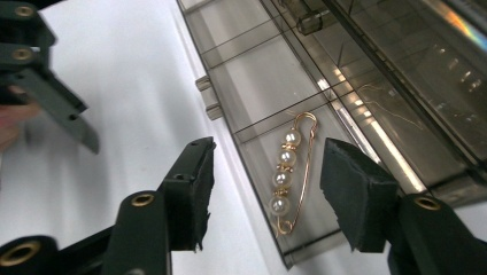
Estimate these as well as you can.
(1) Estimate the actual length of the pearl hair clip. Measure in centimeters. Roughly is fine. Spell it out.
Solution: Eight centimetres.
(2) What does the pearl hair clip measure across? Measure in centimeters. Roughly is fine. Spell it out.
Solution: Two centimetres.
